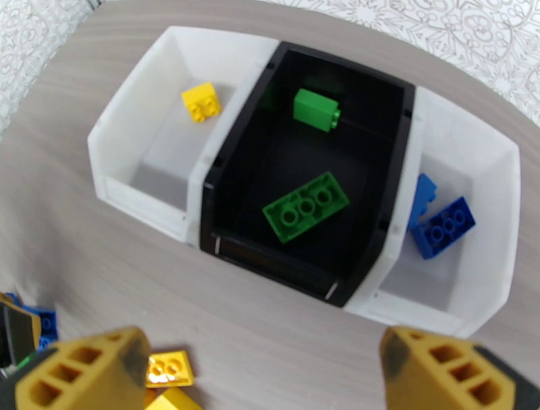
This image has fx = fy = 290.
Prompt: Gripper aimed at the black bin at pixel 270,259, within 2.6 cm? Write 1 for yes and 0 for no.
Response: 0

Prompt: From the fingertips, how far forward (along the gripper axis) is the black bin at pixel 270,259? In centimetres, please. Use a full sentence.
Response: Moving straight along its axis, the tool tip reaches the level of the black bin at pixel 270,259 after 10.2 cm.

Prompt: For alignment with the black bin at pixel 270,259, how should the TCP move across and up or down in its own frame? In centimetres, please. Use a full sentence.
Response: To center the black bin at pixel 270,259 on the tool axis, the gripper moves 0.1 cm to the left and 3.9 cm down.

